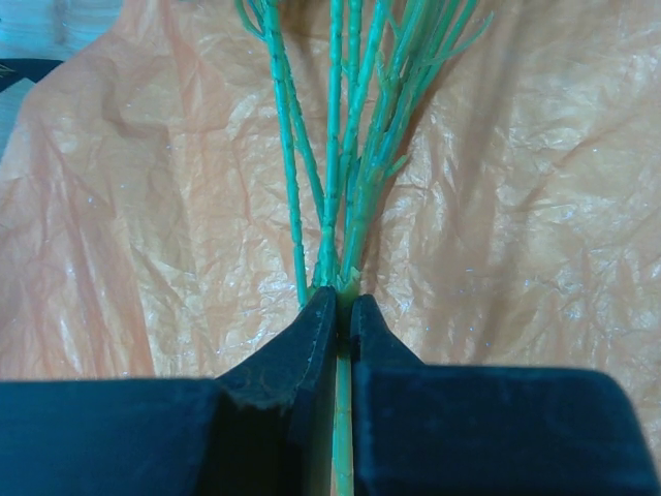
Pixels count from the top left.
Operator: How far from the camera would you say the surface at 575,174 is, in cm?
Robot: 16.4 cm
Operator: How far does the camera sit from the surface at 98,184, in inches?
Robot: 9.6 in
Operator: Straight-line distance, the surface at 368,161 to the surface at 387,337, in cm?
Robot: 9.8 cm
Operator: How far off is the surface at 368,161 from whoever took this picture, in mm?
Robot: 180 mm
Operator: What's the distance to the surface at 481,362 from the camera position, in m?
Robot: 0.182 m
